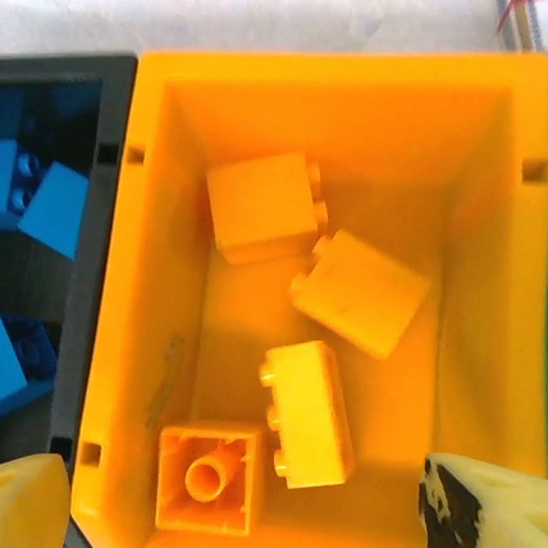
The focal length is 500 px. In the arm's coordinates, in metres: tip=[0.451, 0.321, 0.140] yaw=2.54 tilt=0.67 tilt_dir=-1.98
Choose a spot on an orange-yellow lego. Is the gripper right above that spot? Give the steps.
Orange-yellow lego: pixel (307, 414)
Where the gripper would land: (278, 437)
Error right in the image ≈ 0.012 m
Error up in the image ≈ 0.008 m
Image right, in the arm's axes = (cos(yaw), sin(yaw)) = (cos(2.54), sin(2.54)) = (-0.824, 0.566)
Image up, in the arm's axes = (-sin(yaw), cos(yaw)) = (-0.566, -0.824)
Move = error right · image right + error up · image up = 0.012 · (-0.824, 0.566) + 0.008 · (-0.566, -0.824) = (-0.014, 0.000) m
Target = tip + move = (0.451, 0.321) + (-0.014, 0.000) = (0.437, 0.321) m
Length of the move = √((-0.014)² + 0.000²) = 0.014 m
Lined up (within 0.02 m)? 0.014 < 0.02, so yes
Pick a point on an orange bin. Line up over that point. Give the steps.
Orange bin: pixel (429, 147)
Where the gripper would land: (278, 437)
Error right in the image ≈ 0.057 m
Error up in the image ≈ 0.099 m
Image right, in the arm's axes = (cos(yaw), sin(yaw)) = (cos(2.54), sin(2.54)) = (-0.824, 0.566)
Image up, in the arm's axes = (-sin(yaw), cos(yaw)) = (-0.566, -0.824)
Move = error right · image right + error up · image up = 0.057 · (-0.824, 0.566) + 0.099 · (-0.566, -0.824) = (-0.103, -0.049) m
Target = tip + move = (0.451, 0.321) + (-0.103, -0.049) = (0.348, 0.272) m
Length of the move = √((-0.103)² + (-0.049)²) = 0.114 m
Lined up before moving (within 0.02 m)? 0.114 ≥ 0.02, so no
